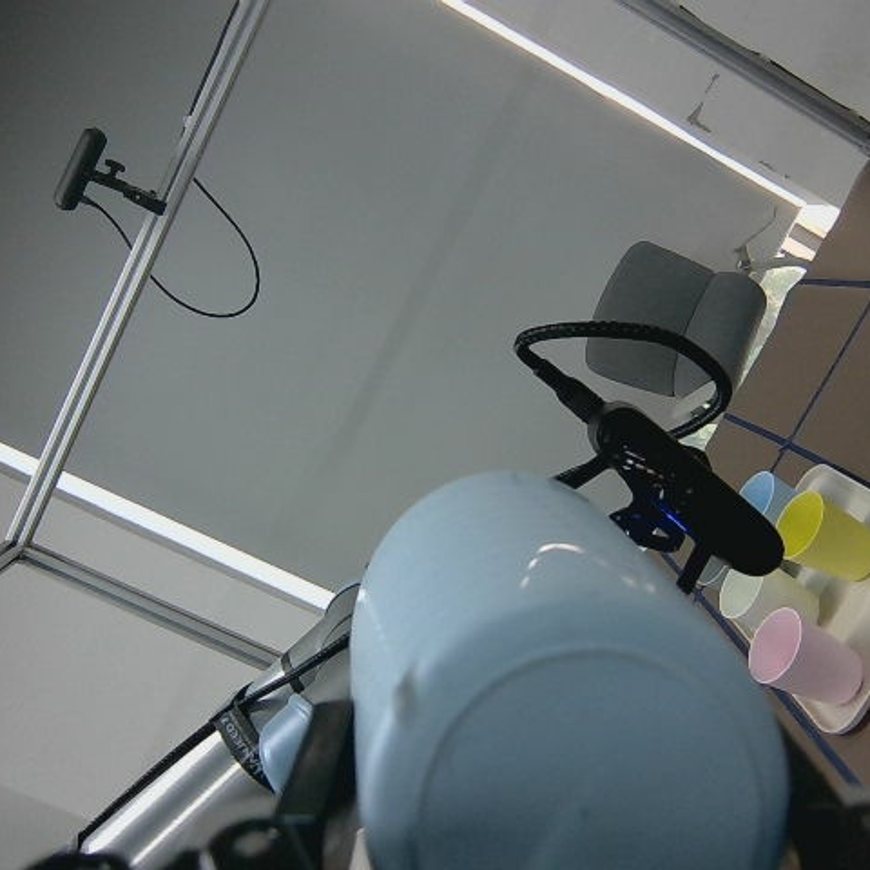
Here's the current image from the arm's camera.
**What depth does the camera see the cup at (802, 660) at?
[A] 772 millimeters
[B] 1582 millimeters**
A

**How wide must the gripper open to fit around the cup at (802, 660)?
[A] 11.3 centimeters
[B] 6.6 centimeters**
B

